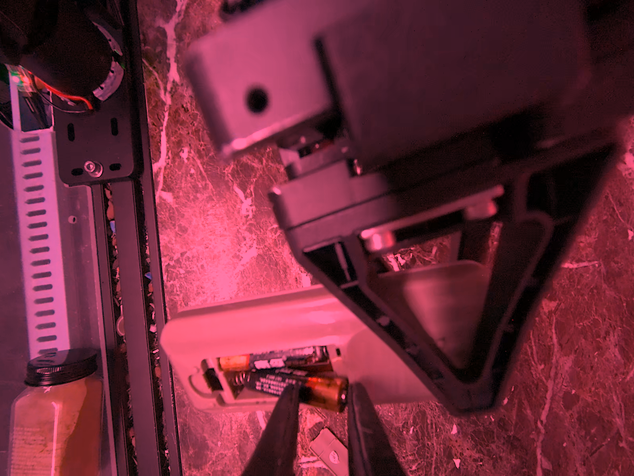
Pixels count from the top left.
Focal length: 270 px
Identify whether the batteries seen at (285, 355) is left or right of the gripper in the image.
left
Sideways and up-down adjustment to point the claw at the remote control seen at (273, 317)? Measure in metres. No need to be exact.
0.02 to the left / 0.02 up
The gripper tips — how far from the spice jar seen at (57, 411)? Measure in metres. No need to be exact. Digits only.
0.24
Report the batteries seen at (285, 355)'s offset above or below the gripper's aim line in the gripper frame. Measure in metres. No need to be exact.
0.01 up
